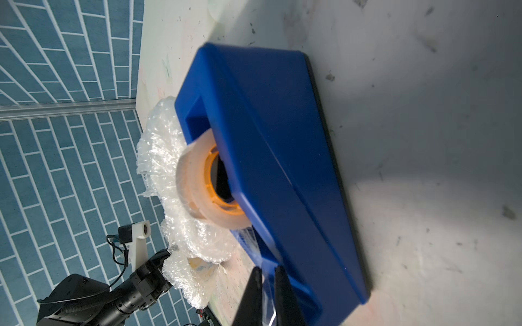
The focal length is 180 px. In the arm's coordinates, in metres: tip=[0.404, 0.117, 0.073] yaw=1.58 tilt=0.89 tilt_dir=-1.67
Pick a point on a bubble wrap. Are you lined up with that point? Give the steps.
Bubble wrap: at (202, 243)
Spot straight below the gripper: (275, 261)
Offset right in the image ≈ -0.084 m
Offset up in the image ≈ -0.043 m, after correcting for the viewing angle (in raw pixels, the point is above the landing spot)
Image right, in the arm's axes = (cos(yaw), sin(yaw)) = (cos(1.58), sin(1.58)) = (-0.009, 1.000)
Image up, in the arm's axes = (-sin(yaw), cos(yaw)) = (-1.000, -0.009)
Move = offset right × image right + offset up × image up = -0.084 × (-0.009, 1.000) + (-0.043) × (-1.000, -0.009) = (0.044, -0.084) m
Goal = tip + move = (0.404, 0.117) + (0.044, -0.084) = (0.448, 0.033) m
Length of the move = √(0.044² + (-0.084)²) = 0.095 m
Lined up (within 0.02 m)? 0.095 ≥ 0.02, so no
